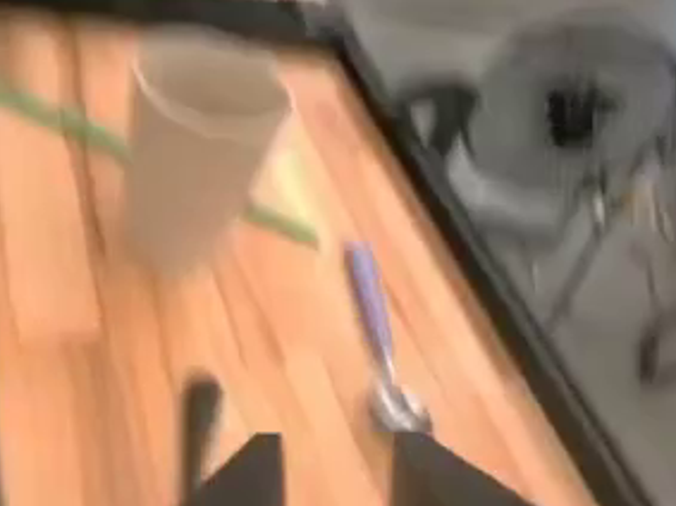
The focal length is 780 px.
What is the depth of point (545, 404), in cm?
45.9
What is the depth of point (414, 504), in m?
0.09
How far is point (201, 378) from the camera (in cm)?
39.6
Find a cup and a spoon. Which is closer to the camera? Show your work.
Cup: pixel (204, 144), depth ≈ 36.8 cm
Spoon: pixel (380, 340), depth ≈ 45.3 cm
Depths: 36.8 < 45.3
Closer: cup
